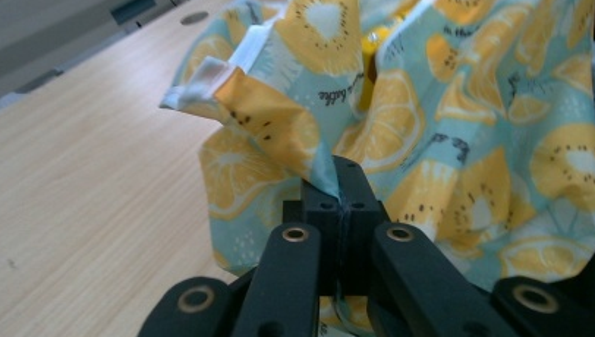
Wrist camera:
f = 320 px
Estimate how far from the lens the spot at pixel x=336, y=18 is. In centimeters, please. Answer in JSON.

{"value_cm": 12.4}

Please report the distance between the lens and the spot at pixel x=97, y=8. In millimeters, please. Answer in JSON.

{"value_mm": 1218}

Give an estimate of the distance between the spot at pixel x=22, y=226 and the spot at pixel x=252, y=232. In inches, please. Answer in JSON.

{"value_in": 10.5}

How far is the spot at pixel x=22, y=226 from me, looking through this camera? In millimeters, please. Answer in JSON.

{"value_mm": 267}

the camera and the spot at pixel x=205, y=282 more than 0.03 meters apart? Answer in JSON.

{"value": true}

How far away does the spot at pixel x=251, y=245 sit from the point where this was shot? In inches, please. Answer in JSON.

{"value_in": 4.7}

